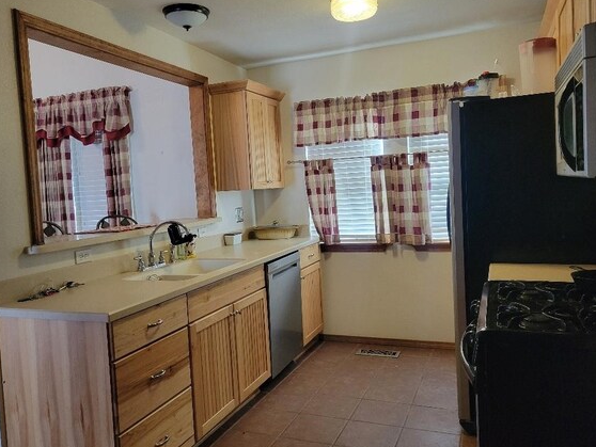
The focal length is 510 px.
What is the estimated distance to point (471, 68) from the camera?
373 cm

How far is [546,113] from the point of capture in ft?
7.80

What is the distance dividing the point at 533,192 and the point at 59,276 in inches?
89.4

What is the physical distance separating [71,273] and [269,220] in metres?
2.13

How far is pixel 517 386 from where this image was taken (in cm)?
127

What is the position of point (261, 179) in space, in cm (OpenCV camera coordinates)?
(-28, -33, 388)

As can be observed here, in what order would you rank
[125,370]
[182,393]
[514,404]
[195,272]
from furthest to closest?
[195,272] → [182,393] → [125,370] → [514,404]

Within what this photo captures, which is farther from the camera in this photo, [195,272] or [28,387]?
[195,272]

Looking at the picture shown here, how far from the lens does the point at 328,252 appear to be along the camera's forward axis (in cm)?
423

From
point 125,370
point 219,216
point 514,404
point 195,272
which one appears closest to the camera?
point 514,404

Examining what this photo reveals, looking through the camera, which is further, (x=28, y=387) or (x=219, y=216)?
(x=219, y=216)

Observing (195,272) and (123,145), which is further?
(123,145)

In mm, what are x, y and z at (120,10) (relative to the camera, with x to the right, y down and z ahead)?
(-992, -1190, 2835)

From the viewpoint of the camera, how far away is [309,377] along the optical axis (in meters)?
3.53

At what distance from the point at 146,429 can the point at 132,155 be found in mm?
2547

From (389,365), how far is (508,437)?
8.03 feet

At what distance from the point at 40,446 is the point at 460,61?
349 centimetres

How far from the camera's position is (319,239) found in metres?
4.15

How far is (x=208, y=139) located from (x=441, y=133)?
170 cm

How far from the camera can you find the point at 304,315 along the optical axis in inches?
152

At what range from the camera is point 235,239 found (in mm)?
3939

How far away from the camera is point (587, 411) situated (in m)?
1.23

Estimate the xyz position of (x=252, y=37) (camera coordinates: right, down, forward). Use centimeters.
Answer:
(-31, -128, 354)
